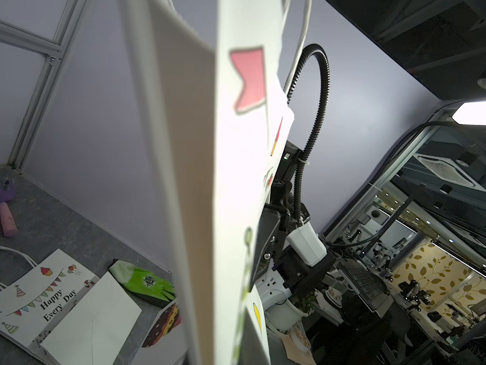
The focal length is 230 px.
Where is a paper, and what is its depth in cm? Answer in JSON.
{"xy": [84, 342], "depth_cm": 47.7}
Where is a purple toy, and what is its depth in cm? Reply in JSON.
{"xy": [0, 194], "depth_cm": 61.8}
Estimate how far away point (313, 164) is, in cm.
73.7
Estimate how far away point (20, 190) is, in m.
0.697
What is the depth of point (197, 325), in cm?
6.2
